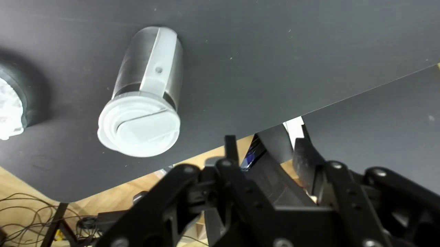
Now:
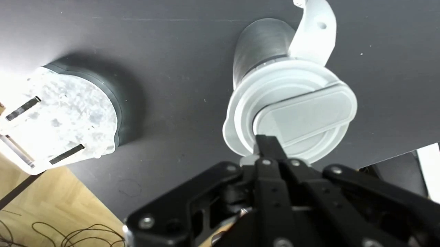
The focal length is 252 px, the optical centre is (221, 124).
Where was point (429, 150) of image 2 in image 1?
[293, 122]
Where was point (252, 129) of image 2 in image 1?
[116, 135]
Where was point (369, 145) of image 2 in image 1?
[243, 122]
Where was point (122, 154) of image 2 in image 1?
[33, 134]
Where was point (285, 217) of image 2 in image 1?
on the gripper
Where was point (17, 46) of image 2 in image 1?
out of view
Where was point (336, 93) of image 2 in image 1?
[165, 116]
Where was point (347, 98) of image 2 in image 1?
[171, 119]
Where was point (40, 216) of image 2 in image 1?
out of view
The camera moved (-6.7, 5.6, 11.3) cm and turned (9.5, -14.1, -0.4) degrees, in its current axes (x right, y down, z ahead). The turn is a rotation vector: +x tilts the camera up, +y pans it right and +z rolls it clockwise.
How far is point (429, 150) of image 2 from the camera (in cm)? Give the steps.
Same point in image 1: (293, 122)
Lens distortion: small
With the camera's turn undone = (293, 122) rotated by (-9.5, 14.1, 0.4) degrees = (368, 167)
Shift in x = 368 − 429 = -61 px
Pixels from centre = 368 − 221 = 147 px
Depth = (focal length × move right − pixels from centre × move ahead) / shift = (252 × (-6.7) − 147 × 11.3) / (-61) = (-1688.4 − 1661.1) / (-61) = -3349.5 / (-61) = 54.9 cm
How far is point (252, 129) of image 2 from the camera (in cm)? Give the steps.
Same point in image 1: (116, 135)
Lens distortion: small
With the camera's turn undone = (116, 135) rotated by (-9.5, 14.1, 0.4) degrees = (182, 175)
Shift in x = 182 − 252 = -70 px
Pixels from centre = 182 − 221 = -39 px
Depth = (focal length × move right − pixels from centre × move ahead) / shift = (252 × (-6.7) − (-39) × 11.3) / (-70) = (-1688.4 − (-440.7)) / (-70) = -1247.7 / (-70) = 17.8 cm
